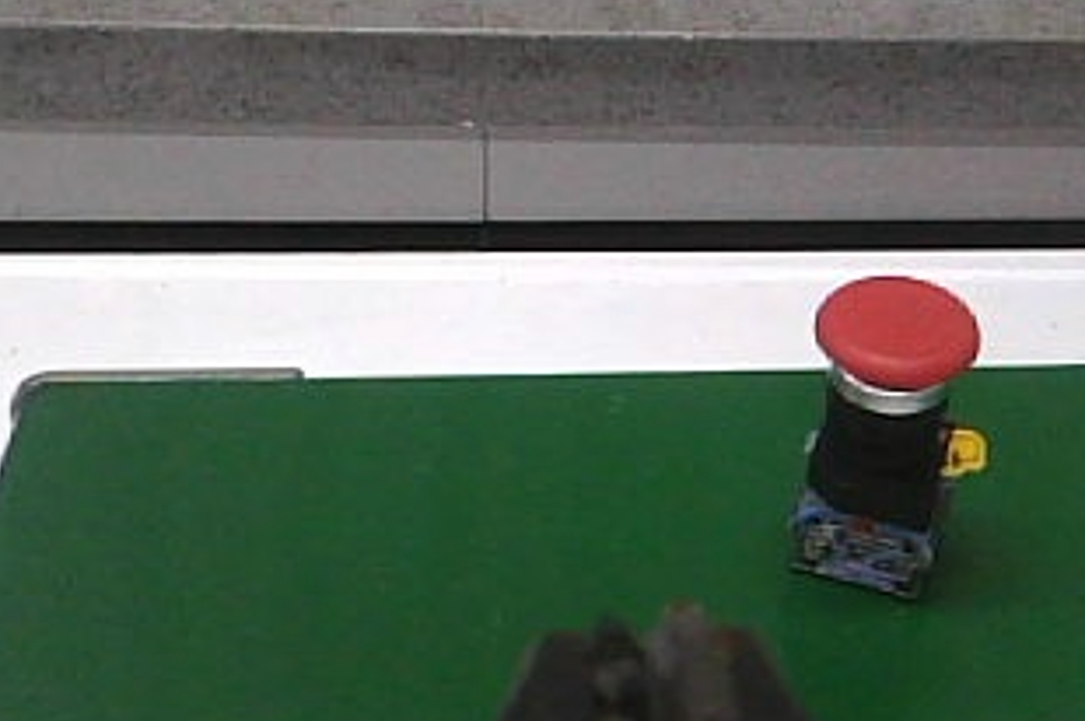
From the image, the width of the red button is estimated at 4 cm.
The z-distance from the camera to the red button is 40 cm.
